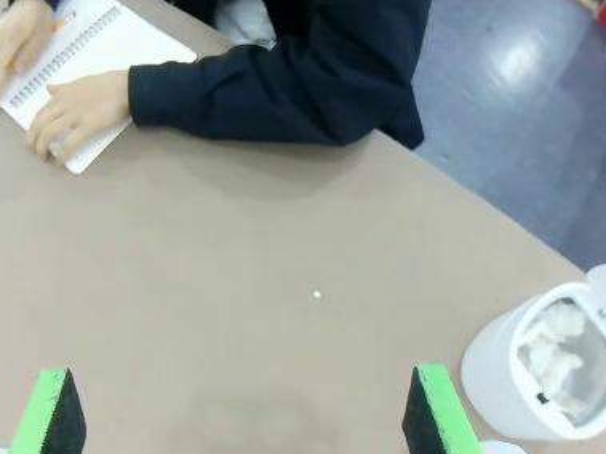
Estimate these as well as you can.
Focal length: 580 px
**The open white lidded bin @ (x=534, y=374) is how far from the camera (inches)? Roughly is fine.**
20

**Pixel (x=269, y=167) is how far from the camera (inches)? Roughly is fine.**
26

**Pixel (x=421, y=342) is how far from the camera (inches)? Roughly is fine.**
24

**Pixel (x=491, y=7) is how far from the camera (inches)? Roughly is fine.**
76

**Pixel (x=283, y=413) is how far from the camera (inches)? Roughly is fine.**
23

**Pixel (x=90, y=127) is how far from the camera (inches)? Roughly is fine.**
24

